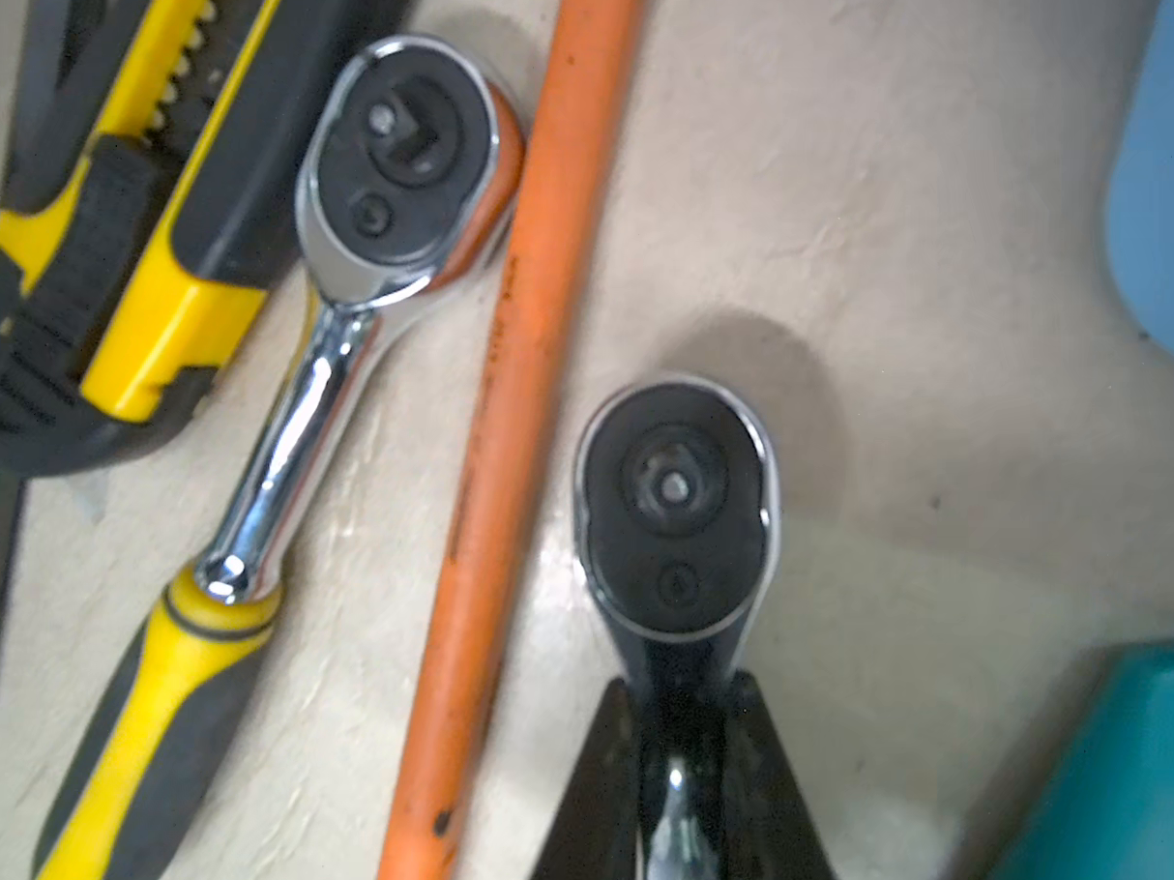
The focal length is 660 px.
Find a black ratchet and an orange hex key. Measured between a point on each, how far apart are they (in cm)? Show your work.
Black ratchet: pixel (673, 513), depth ≈ 8.1 cm
Orange hex key: pixel (525, 380), depth ≈ 9.2 cm
Offset in the image plane ≈ 2.6 cm
Depth offset = 9.2 - 8.1 = 1.1 cm
Distance = √(offset in the image plane² + depth offset²) = √(2.6² + 1.1²) = 2.8 cm
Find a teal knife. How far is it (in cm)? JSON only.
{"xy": [1147, 784], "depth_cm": 8.4}
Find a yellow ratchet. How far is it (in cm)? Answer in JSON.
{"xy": [404, 171], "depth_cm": 8.8}
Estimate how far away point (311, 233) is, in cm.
9.0
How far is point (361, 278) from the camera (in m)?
0.09
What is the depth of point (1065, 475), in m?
0.09
